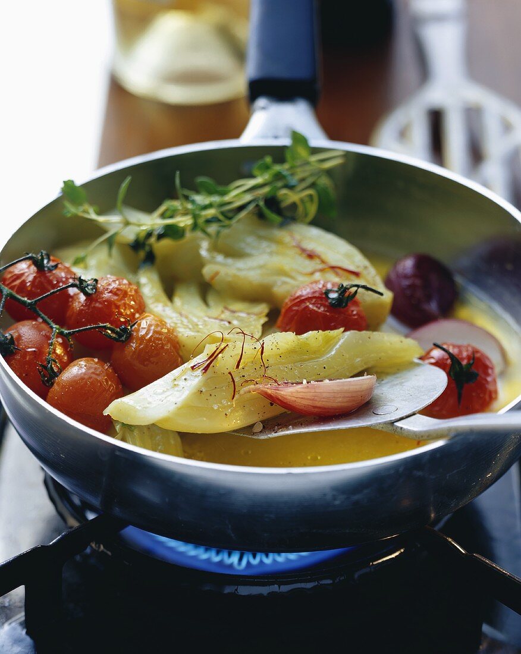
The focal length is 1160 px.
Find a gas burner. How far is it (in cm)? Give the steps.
Pixel: (217, 555)
Endpoints: (63, 518), (401, 553)
Size in pixels = √((401 − 63)² + (553 − 518)²) = 340 px
Real size ≈ 11.9 cm
Distance from the camera = focal length × real size / size in pixels = 1160 × 11.9 / 340 = 40.6 cm
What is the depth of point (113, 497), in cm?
36.8
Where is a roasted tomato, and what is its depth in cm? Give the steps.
Pixel: (324, 308)
Endpoints: (279, 315), (380, 294)
Size in pixels = √((380 − 279)² + (315 − 294)²) = 103 px
Real size ≈ 3.9 cm
Distance from the camera = focal length × real size / size in pixels = 1160 × 3.9 / 103 = 43.9 cm
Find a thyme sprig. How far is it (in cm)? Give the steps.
Pixel: (220, 202)
Endpoints: (65, 214), (342, 161)
Size in pixels = √((342 − 65)² + (214 − 161)²) = 282 px
Real size ≈ 11.9 cm
Distance from the camera = focal length × real size / size in pixels = 1160 × 11.9 / 282 = 49.0 cm
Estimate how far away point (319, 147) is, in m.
0.514
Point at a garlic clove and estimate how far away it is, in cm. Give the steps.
Pixel: (319, 394)
Endpoints: (242, 392), (372, 393)
Size in pixels = √((372 − 242)² + (393 − 392)²) = 130 px
Real size ≈ 4.4 cm
Distance from the camera = focal length × real size / size in pixels = 1160 × 4.4 / 130 = 39.3 cm
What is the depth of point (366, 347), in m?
0.423
